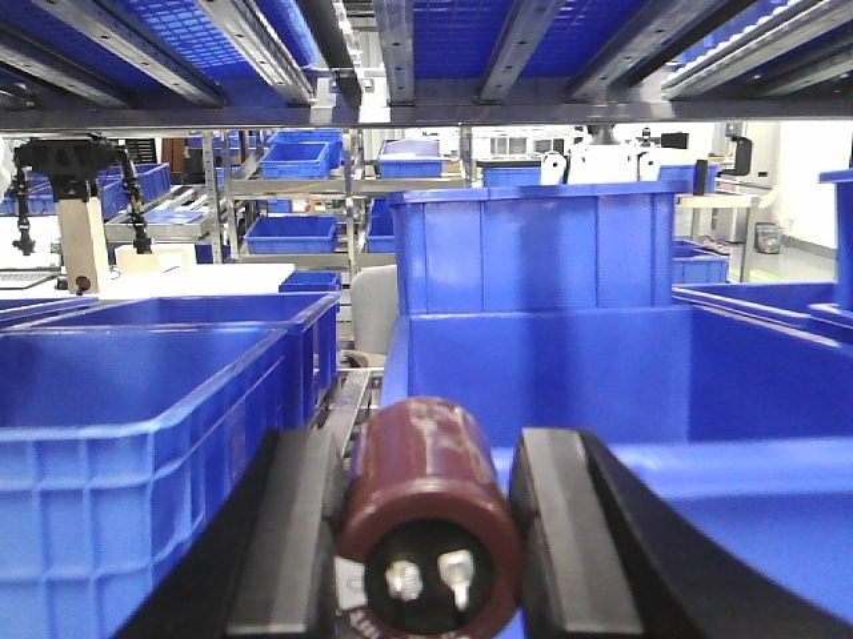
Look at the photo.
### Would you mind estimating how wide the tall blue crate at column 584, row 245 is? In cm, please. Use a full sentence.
From the image, the width of the tall blue crate at column 584, row 245 is estimated at 13.6 cm.

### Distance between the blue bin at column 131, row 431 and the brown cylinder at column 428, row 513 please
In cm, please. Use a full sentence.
The straight-line distance between the blue bin at column 131, row 431 and the brown cylinder at column 428, row 513 is 28.1 cm.

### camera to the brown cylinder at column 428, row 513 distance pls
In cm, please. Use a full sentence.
From the viewpoint of this photo, the brown cylinder at column 428, row 513 is 9.6 cm away.

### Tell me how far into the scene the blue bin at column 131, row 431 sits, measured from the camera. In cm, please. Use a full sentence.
From where the picture was taken, the blue bin at column 131, row 431 is about 33.2 cm away.

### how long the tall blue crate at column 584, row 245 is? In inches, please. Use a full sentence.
The true length of the tall blue crate at column 584, row 245, not its pixel size, is 12.0 in.

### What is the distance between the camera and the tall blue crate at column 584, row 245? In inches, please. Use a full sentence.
From the lens, the tall blue crate at column 584, row 245 is about 28.4 in away.

